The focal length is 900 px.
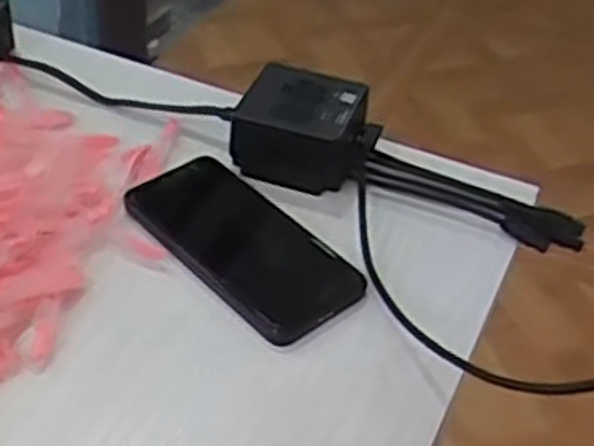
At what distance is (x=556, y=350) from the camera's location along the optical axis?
1.670 m

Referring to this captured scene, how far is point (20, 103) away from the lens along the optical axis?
655 millimetres

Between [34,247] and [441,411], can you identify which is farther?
[34,247]

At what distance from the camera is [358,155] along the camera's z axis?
0.635 meters

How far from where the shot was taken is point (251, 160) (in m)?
0.619

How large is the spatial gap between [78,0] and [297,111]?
133.1 centimetres

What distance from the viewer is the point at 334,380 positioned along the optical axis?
0.494m

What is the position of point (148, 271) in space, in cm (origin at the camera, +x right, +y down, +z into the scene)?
(-9.1, 3.0, 54.5)

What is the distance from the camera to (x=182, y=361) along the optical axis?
496 millimetres

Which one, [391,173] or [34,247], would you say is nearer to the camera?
[34,247]

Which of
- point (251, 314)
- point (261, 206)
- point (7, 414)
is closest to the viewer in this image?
point (7, 414)

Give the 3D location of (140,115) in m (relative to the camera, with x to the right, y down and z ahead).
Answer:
(-0.117, -0.081, 0.666)

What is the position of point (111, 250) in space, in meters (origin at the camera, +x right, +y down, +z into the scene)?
(-0.114, 0.017, 0.548)

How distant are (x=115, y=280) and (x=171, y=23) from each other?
194.7cm

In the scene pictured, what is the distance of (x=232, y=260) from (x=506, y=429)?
3.292 ft

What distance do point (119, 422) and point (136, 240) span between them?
5.27 inches

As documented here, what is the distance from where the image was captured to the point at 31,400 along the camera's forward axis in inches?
18.34

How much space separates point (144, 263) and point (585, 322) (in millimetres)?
1341

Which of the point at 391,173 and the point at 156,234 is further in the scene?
the point at 391,173

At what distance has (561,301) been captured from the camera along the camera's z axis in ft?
5.648

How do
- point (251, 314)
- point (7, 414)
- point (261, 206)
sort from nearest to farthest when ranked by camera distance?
point (7, 414)
point (251, 314)
point (261, 206)

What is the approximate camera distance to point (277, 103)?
600 mm

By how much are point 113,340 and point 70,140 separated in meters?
0.184
